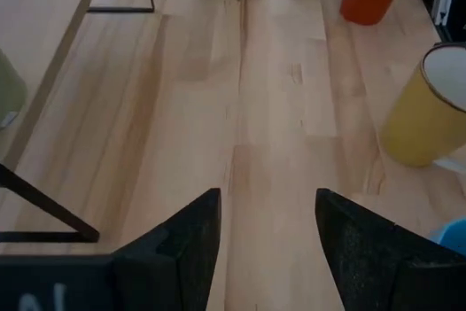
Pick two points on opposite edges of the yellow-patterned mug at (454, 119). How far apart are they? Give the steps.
Real span ≈ 13.8 cm
Opposite edges: (448, 168), (464, 46)
Span in pixels = √((464 - 448)² + (168 - 46)²) = 123 px
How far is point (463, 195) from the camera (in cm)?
33.8
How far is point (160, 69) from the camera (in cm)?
42.4
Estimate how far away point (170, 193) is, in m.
0.327
